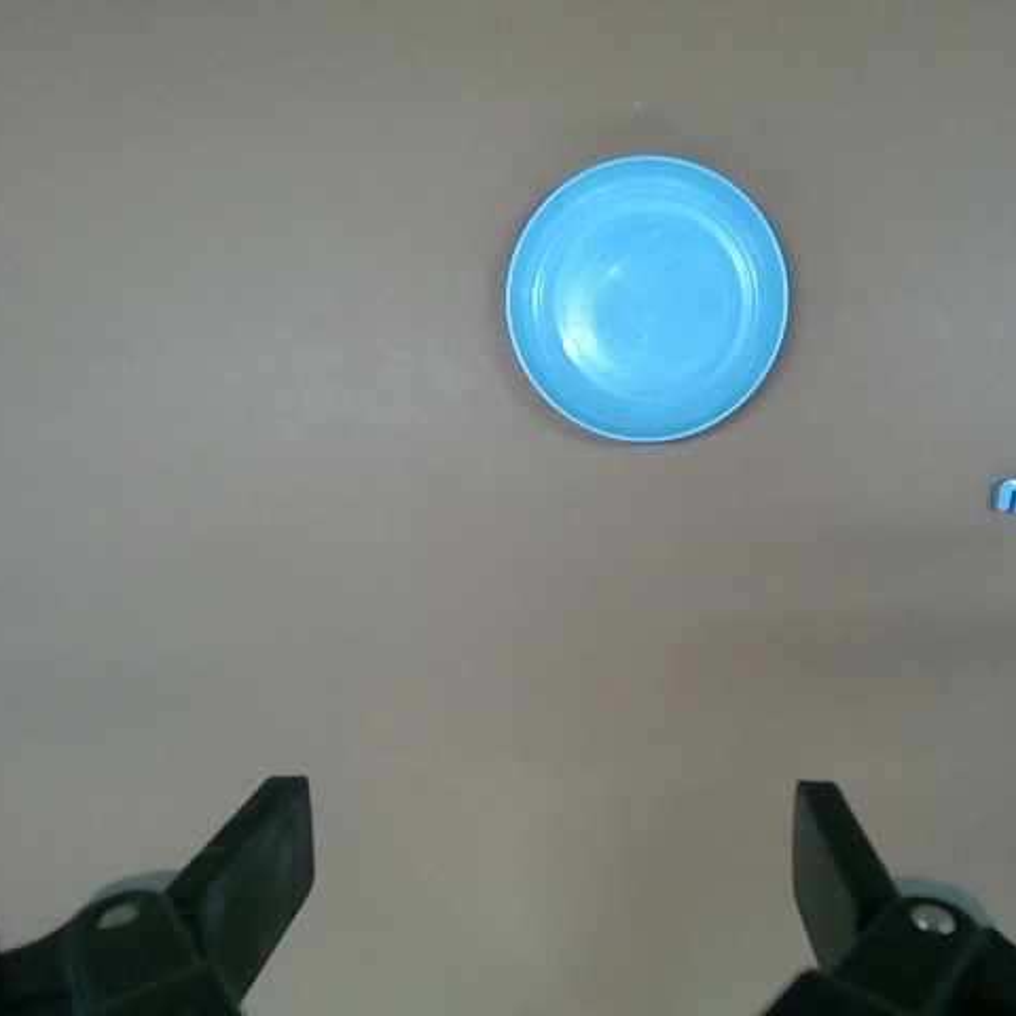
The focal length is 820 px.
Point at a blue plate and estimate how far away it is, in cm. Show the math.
Location: (646, 276)
Opposite edges: (646, 157), (646, 441)
Apparent span = 441 - 157 = 284 px
True span ≈ 19.8 cm
Distance = focal length × true span / apparent span = 820 × 19.8 / 284 = 57.2 cm
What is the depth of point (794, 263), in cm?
59.8
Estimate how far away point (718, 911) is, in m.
0.65
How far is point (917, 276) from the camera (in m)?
0.60
